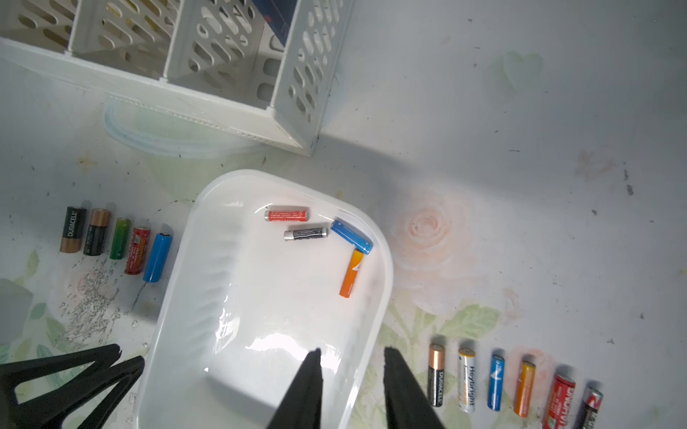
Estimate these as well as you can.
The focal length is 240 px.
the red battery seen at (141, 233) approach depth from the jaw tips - 164 mm.
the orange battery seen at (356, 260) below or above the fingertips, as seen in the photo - Above.
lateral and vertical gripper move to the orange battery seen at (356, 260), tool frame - 9 mm right, 46 mm down.
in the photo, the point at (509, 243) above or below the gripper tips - Above.
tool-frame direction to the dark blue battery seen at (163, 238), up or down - Down.
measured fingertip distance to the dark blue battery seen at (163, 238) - 255 mm.
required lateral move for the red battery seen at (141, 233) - Left.
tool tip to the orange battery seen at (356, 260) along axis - 126 mm.
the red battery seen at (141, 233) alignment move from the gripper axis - 223 mm left, 41 mm down.
